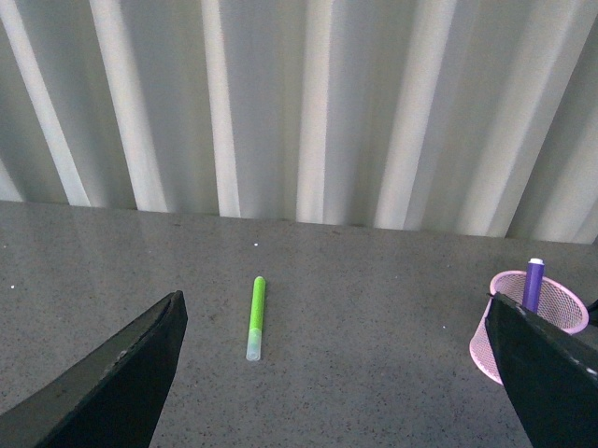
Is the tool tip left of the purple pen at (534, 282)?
Yep
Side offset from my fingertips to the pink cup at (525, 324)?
1.7 inches to the right
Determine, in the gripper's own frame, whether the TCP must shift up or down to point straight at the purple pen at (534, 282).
Down
